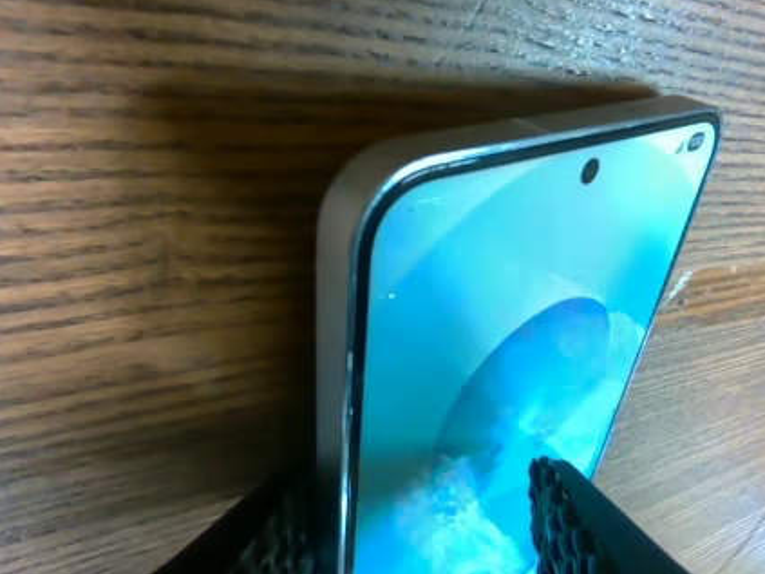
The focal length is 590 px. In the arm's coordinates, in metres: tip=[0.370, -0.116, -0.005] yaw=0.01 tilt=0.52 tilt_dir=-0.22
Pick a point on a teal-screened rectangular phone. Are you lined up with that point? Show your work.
Teal-screened rectangular phone: pixel (523, 384)
Spot straight below the gripper: (427, 486)
Error right in the image ≈ 0.016 m
Error up in the image ≈ 0.017 m
Image right, in the arm's axes = (cos(yaw), sin(yaw)) = (cos(0.01), sin(0.01)) = (1.000, 0.010)
Image up, in the arm's axes = (-sin(yaw), cos(yaw)) = (-0.010, 1.000)
Move = error right * image right + error up * image up = 0.016 * (1.000, 0.010) + 0.017 * (-0.010, 1.000) = (0.016, 0.017) m
New position = tip + move = (0.370, -0.116) + (0.016, 0.017) = (0.386, -0.099) m
Length of the move = sqrt(0.016^2 + 0.017^2) = 0.023 m
Lined up (within 0.02 m)? 0.023 >= 0.02, so no
